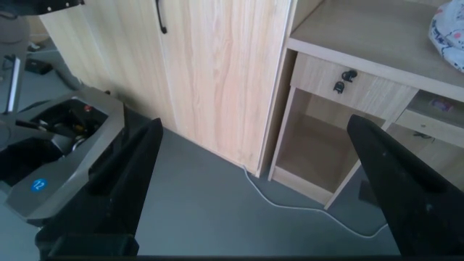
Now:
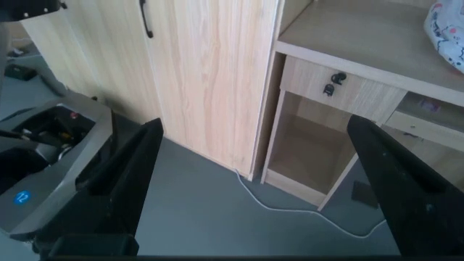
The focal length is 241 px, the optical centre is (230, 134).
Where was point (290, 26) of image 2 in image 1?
[302, 23]
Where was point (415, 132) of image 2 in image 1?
[426, 131]
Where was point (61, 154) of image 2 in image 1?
[75, 145]
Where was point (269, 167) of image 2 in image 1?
[277, 164]
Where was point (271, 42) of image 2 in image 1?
[283, 39]
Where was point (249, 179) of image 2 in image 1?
[257, 176]
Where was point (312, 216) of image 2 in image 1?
[318, 214]
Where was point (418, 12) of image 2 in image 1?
[431, 11]
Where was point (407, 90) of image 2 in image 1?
[418, 89]
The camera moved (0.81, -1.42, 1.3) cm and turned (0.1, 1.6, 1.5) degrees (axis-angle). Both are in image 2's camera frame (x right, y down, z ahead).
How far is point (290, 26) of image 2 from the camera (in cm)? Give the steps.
In image 1: (302, 23)
Lens distortion: small
Without the rotation = (302, 23) rotated by (-0.1, -1.6, -1.5) degrees = (292, 23)
Disparity in y = 23 - 26 = -3 px, too small to triangulate
Estimated depth ≈ 64.8 cm
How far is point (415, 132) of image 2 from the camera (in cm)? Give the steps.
In image 1: (426, 131)
Lens distortion: small
Without the rotation = (426, 131) rotated by (-0.1, -1.6, -1.5) degrees = (415, 127)
Disparity in y = 127 - 132 = -5 px, too small to triangulate
Estimated depth ≈ 59.8 cm
